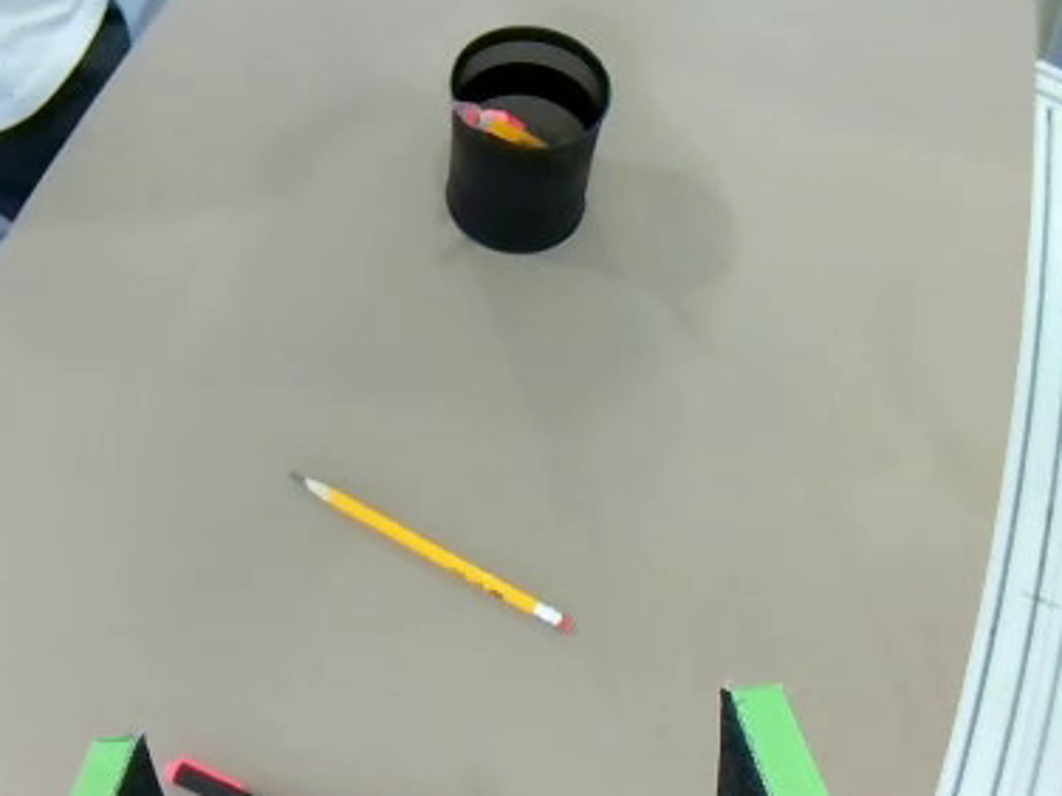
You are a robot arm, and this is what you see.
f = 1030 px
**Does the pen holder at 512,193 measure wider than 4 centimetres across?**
yep

